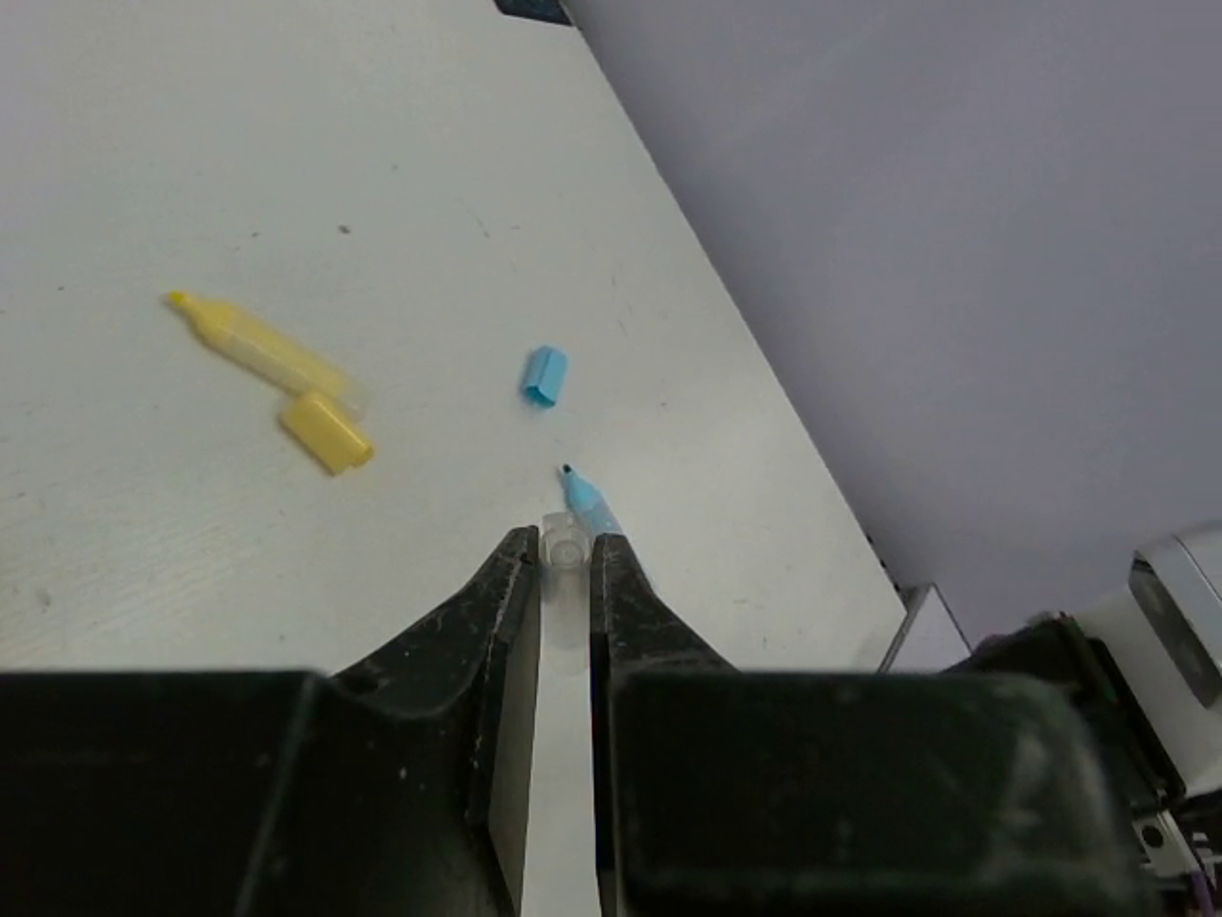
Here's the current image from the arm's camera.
Say which is nearer to the lens: the light-blue pen or the yellow cap at 312,419. -> The yellow cap, by the look of it.
How wide do my fingers need to spread to hold the yellow marker at 222,323? -> About 0.9in, judging by the image.
In this image, is the yellow cap at 312,419 narrower than 2in? True or false? -> true
I need the length of the yellow cap at 312,419. -> Probably 1.7in.
The small blue cap at 548,363 or the yellow marker at 222,323, which one's closer? -> The yellow marker is nearer.
